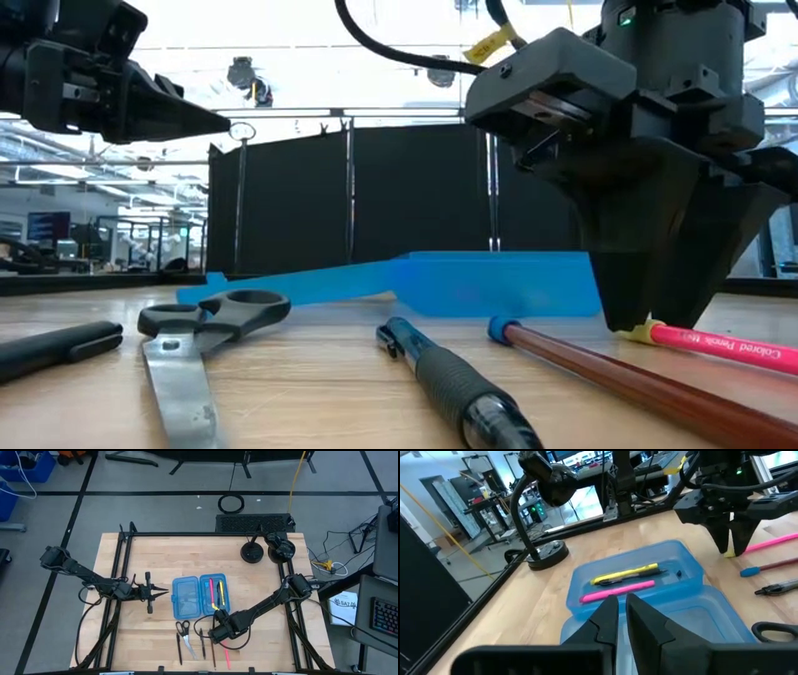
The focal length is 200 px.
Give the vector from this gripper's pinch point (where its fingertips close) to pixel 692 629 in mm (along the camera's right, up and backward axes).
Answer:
(105, -62, -144)

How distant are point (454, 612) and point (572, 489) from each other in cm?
236.3

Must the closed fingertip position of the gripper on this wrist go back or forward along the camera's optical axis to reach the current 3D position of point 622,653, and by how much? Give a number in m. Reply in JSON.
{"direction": "forward", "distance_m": 0.152}

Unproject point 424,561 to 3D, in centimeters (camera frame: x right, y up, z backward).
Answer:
(-178.0, 4.4, -201.5)

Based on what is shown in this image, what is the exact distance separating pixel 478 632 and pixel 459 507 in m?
4.83

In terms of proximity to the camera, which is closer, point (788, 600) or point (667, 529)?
point (788, 600)

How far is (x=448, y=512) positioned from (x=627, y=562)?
515.7cm

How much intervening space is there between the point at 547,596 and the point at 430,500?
5.15 metres

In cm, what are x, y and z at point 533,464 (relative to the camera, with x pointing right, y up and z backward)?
(-16.3, 24.6, -48.5)

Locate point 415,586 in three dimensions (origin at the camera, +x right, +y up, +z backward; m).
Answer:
(-1.741, -0.193, -1.873)

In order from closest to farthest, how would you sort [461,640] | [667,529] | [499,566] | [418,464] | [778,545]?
[778,545], [461,640], [667,529], [499,566], [418,464]

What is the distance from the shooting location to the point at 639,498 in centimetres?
71.5

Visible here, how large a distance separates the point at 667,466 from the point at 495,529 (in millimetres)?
4374

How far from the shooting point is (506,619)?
1.384 feet

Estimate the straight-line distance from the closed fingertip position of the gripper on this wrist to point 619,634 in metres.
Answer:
0.20

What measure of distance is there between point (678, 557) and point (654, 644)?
1.132 ft

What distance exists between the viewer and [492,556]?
12.175 feet

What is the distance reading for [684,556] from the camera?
1.180 ft

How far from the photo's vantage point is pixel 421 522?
4.08 meters

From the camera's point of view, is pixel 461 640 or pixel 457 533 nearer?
pixel 461 640

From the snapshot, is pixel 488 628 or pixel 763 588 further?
pixel 488 628

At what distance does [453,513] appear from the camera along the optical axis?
13.881 ft

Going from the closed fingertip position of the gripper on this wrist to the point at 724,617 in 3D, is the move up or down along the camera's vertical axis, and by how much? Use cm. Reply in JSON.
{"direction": "down", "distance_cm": 4.2}

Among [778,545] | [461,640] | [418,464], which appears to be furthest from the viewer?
[418,464]

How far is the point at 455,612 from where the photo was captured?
2.23 metres

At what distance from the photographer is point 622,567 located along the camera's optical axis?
16.29 inches

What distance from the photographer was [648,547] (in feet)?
1.30
